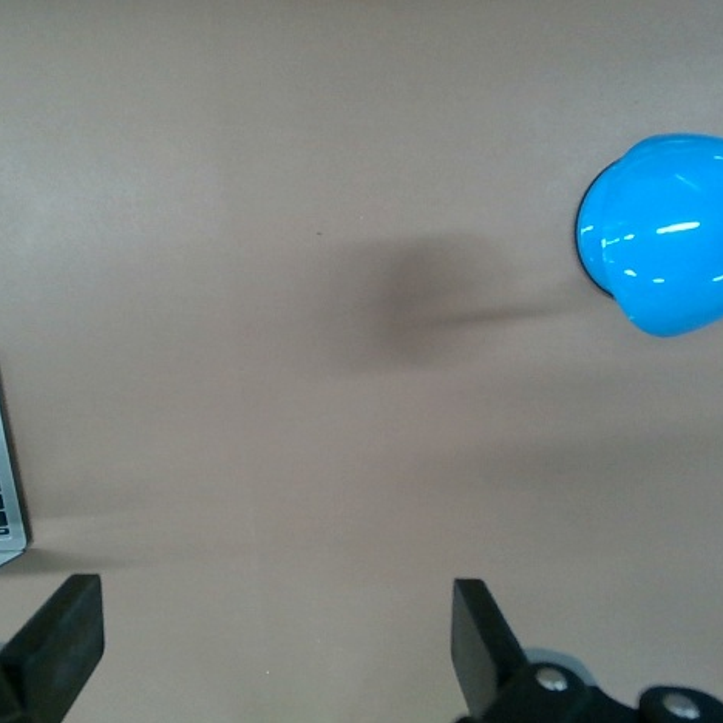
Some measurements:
1. Fingertips to the blue lamp: how far?
~302 millimetres
